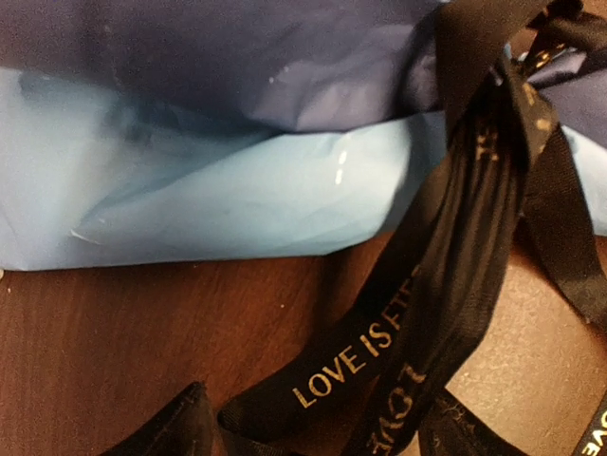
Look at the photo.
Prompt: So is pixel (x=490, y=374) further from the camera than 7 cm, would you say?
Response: Yes

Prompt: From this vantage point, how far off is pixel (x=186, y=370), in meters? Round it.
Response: It's 0.13 m away.

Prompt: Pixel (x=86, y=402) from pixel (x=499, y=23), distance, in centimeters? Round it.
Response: Straight line: 24 cm.

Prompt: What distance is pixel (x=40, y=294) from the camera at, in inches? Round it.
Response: It's about 6 in away.

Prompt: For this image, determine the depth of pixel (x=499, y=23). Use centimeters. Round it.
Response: Somewhere near 6 cm.

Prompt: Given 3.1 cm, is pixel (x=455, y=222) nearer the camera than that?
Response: No

